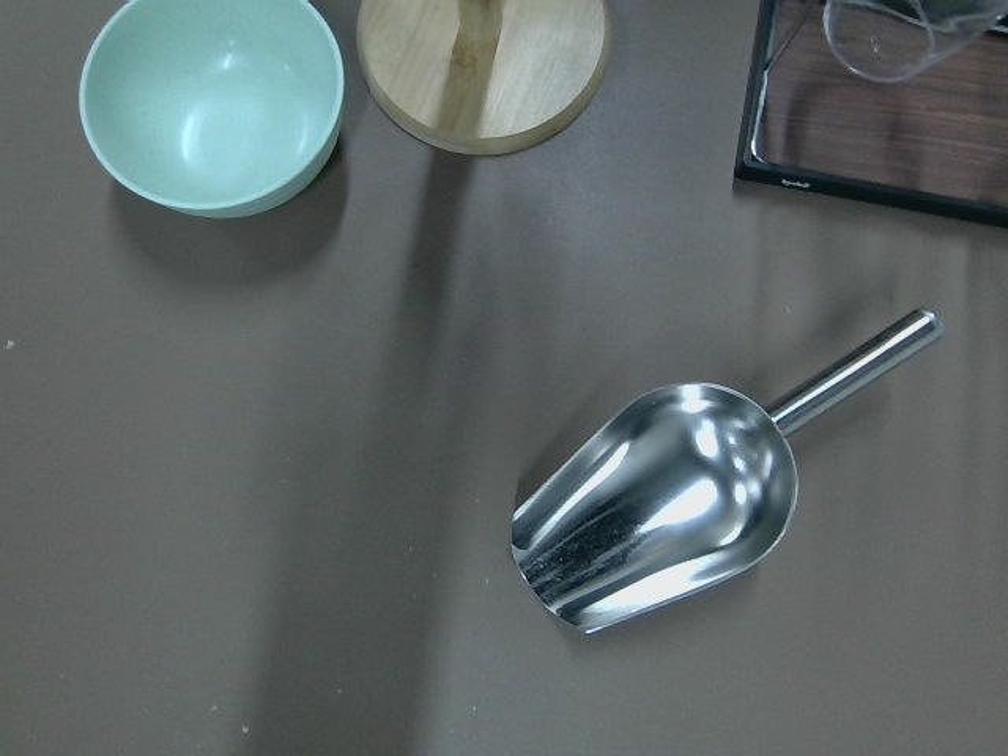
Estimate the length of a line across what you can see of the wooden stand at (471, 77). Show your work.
Real size ≈ 13.6 cm
Edge pixels: (366, 77), (600, 77)
Size in the image = 600 - 366 = 234 px
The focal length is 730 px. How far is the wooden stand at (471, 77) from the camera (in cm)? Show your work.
Depth = focal length * real size / size in the image = 730 * 13.6 / 234 = 42.4 cm
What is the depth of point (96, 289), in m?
0.411
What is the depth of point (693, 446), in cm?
36.9
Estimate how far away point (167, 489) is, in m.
0.393
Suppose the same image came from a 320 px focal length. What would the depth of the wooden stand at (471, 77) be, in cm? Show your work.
Depth = focal length * real size / size in the image = 320 * 13.6 / 234 = 18.6 cm
